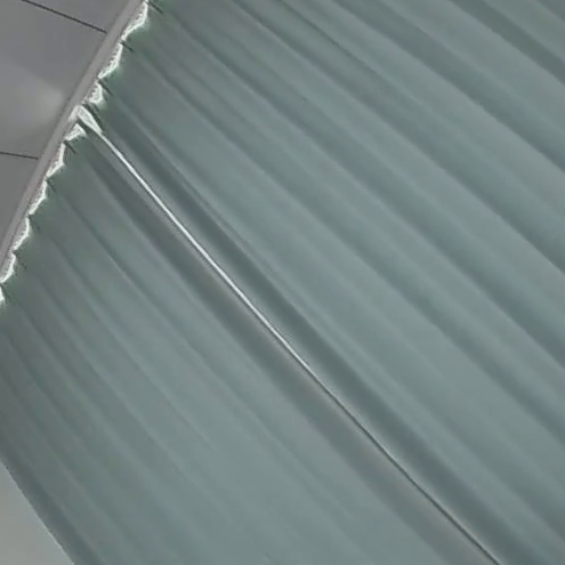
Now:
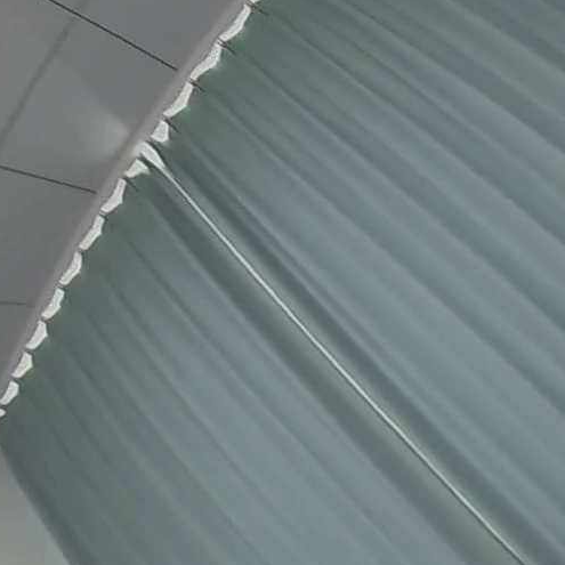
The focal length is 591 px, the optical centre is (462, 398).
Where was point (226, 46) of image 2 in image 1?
[153, 4]
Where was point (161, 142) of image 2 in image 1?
[96, 104]
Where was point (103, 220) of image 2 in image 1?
[47, 185]
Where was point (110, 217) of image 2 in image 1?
[53, 181]
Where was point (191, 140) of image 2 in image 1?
[124, 103]
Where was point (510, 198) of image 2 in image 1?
[426, 150]
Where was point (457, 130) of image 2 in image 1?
[373, 83]
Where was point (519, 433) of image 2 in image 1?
[439, 385]
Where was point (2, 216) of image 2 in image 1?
out of view
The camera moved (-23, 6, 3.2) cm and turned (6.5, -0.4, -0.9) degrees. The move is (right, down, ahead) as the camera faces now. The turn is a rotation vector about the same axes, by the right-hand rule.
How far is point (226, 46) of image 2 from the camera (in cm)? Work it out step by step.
Match in image 1: (153, 4)
Lens distortion: too large to triangulate
Estimated depth: about 200.1 cm
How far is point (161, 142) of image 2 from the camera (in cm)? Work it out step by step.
Match in image 1: (96, 104)
Lens distortion: too large to triangulate
Estimated depth: about 210.1 cm
